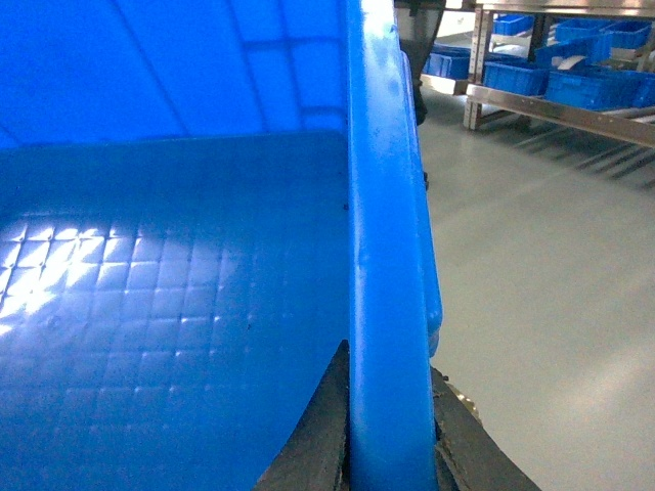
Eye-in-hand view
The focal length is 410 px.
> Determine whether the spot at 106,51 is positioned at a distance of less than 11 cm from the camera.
No.
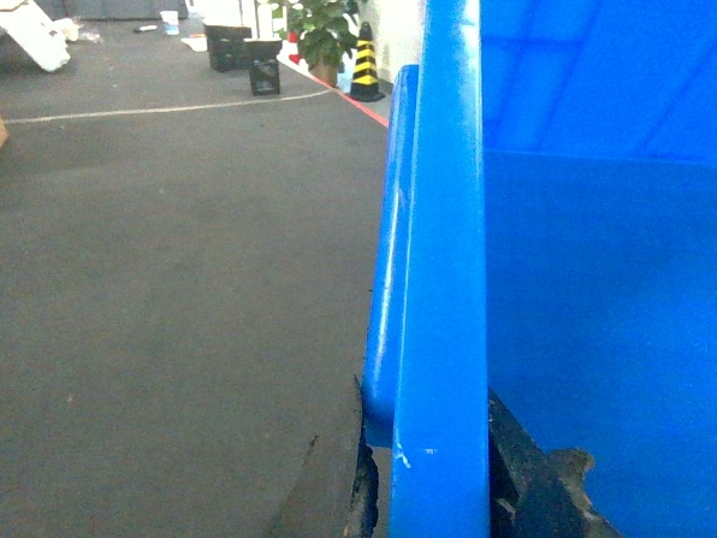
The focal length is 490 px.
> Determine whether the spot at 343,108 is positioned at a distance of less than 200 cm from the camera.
Yes.
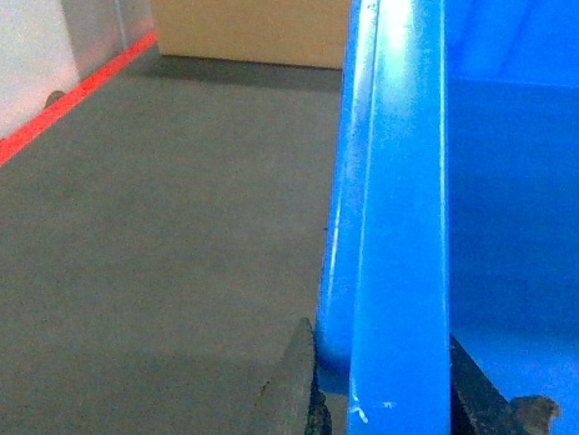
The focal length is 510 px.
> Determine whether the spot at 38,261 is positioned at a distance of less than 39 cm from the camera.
No.
